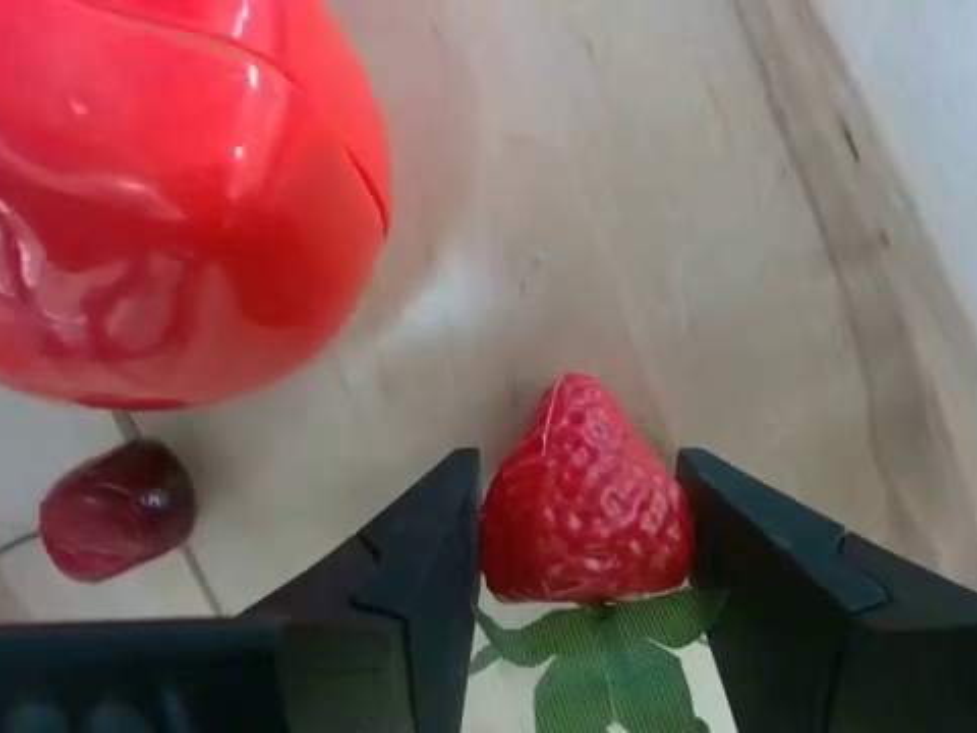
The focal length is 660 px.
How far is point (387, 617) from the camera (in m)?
0.057
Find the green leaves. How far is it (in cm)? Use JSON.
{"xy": [595, 652], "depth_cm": 9.5}
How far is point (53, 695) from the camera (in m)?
0.035
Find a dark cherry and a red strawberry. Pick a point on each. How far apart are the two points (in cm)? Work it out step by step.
Dark cherry: at (117, 508), depth ~ 9.9 cm
Red strawberry: at (583, 508), depth ~ 9.1 cm
Difference across the image ~ 7.0 cm
Depth difference = 9.9 - 9.1 = 0.8 cm
Distance = sqrt(difference across the image**2 + depth difference**2) = sqrt(7.0**2 + 0.8**2) = 7.0 cm
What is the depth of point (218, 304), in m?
0.065
